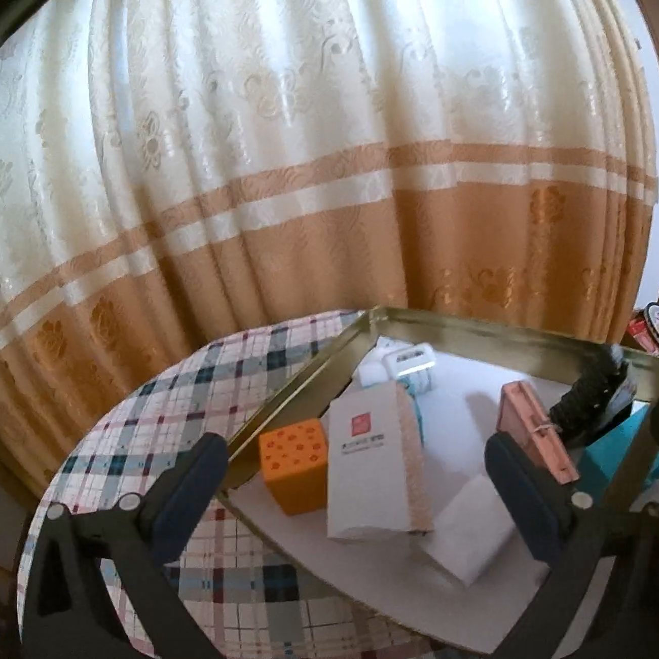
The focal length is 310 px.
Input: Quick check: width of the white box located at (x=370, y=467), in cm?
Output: 4.7 cm
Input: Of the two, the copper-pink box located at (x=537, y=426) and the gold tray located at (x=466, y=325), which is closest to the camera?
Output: The copper-pink box is nearer.
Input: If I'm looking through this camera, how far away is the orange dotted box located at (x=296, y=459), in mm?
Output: Maybe 155 mm.
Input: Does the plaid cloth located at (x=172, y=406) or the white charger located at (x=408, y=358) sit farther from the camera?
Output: The plaid cloth is the farther one.
